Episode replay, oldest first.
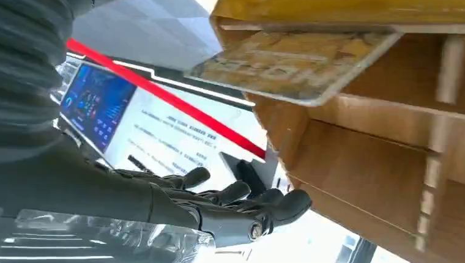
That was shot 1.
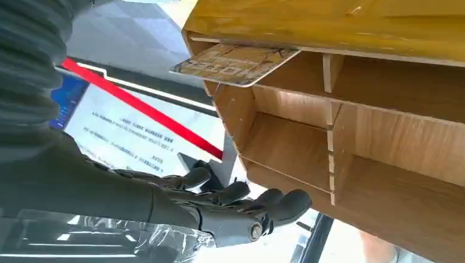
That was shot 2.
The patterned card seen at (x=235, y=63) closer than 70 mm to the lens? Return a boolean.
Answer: false
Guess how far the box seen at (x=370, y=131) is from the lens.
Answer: ~207 mm
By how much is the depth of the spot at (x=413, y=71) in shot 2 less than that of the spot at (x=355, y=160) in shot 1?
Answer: 57 mm
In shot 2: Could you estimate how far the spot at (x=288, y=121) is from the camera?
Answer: ~257 mm
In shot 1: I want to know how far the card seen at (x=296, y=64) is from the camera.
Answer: ~75 mm
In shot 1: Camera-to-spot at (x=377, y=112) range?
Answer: ~168 mm
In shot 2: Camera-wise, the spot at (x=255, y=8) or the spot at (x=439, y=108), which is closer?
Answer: the spot at (x=439, y=108)
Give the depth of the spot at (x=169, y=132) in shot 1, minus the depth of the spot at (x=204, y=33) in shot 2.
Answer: 3855 mm
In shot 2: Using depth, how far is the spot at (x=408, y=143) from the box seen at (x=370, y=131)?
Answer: ~27 mm
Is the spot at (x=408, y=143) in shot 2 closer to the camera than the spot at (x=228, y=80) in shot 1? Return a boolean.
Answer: false
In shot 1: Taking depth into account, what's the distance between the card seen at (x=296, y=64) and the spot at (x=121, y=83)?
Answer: ~5377 mm
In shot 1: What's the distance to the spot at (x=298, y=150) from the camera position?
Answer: ~214 mm
